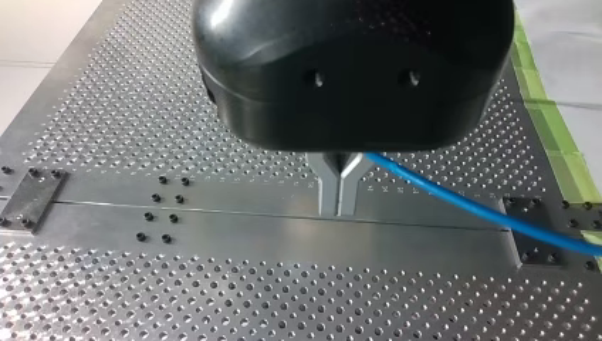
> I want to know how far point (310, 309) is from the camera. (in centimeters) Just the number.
46.3
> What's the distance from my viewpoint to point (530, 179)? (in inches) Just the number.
23.2
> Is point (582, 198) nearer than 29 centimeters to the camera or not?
no
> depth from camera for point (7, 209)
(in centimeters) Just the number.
53.3
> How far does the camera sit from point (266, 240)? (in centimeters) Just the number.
51.7
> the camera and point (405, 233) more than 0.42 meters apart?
yes
